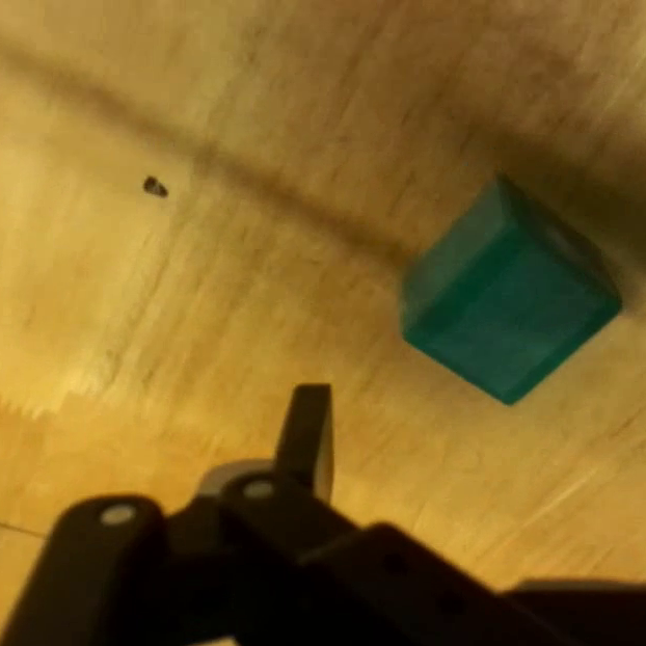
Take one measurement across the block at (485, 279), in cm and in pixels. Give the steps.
True span ~ 4.3 cm
Endpoints: (440, 237), (568, 356)
Span in the image = sqrt((568 - 440)**2 + (356 - 237)**2) = 175 px
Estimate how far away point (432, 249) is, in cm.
19.2
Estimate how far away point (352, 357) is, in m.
0.215
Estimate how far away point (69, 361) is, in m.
0.218
